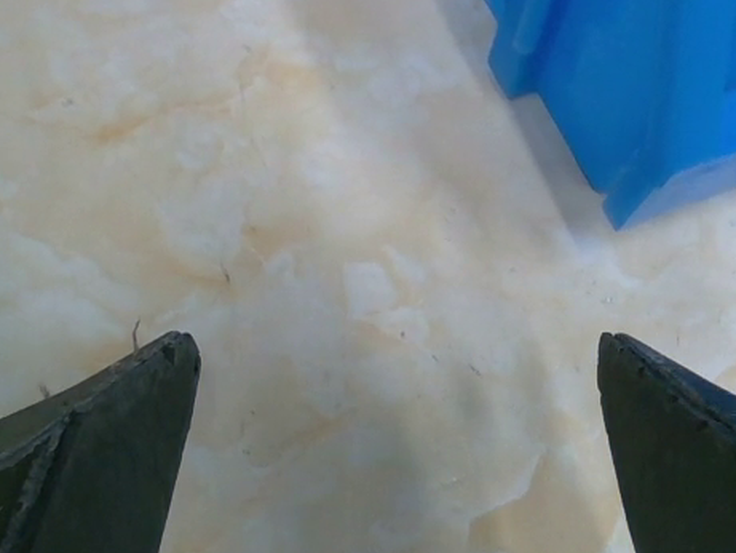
**Checking: how far is point (674, 537) from my camera right now, in cm?**
Roughly 10.7 cm from the viewpoint.

**Under 7 cm from the camera, point (698, 51)? Yes or no?**
no

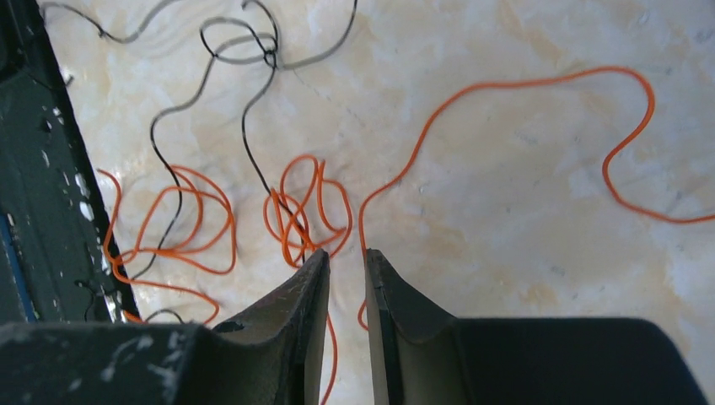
**Checking: how far is point (28, 92) from my camera right now, in cm?**
Roughly 22.4 cm from the viewpoint.

**Under 9 cm from the camera, point (696, 225)? Yes or no?**
no

